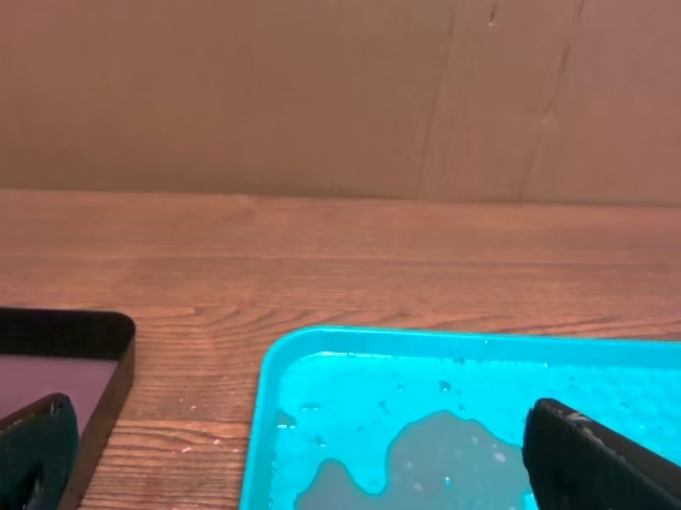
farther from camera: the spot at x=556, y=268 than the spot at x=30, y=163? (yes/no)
no
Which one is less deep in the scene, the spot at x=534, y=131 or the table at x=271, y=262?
the table at x=271, y=262
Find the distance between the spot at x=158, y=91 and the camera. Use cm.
55.0 cm
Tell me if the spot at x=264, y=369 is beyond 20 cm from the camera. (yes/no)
yes
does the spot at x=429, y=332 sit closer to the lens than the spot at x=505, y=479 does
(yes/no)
no
